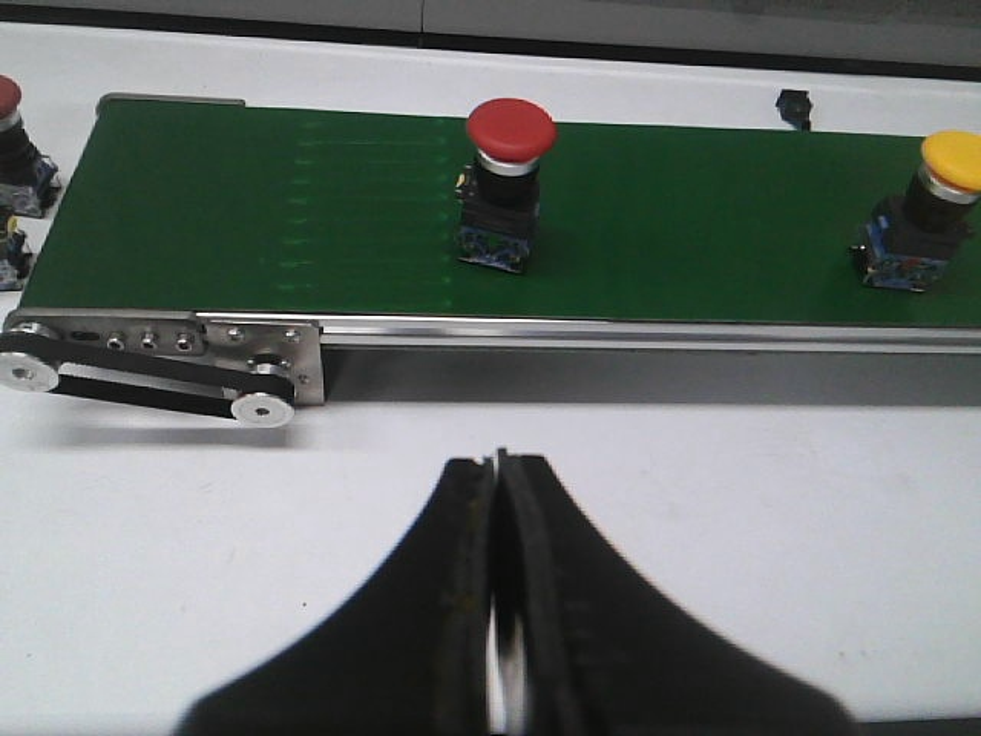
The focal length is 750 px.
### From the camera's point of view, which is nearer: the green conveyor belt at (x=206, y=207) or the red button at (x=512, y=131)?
red button

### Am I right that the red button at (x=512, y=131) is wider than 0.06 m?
No.

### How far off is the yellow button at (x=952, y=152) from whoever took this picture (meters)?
0.348

